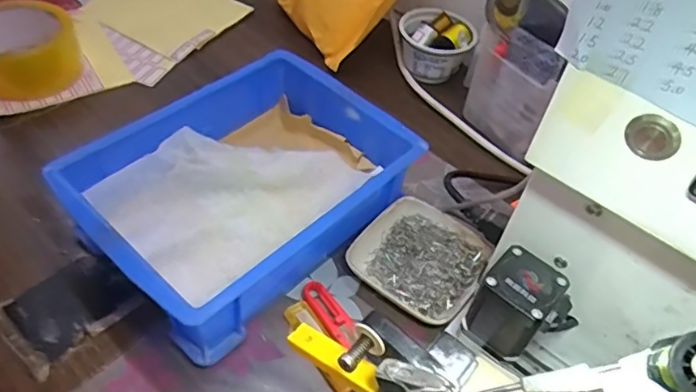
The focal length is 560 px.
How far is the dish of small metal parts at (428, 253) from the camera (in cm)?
45.8
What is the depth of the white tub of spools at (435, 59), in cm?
63.2
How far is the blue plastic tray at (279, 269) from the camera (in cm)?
45.9
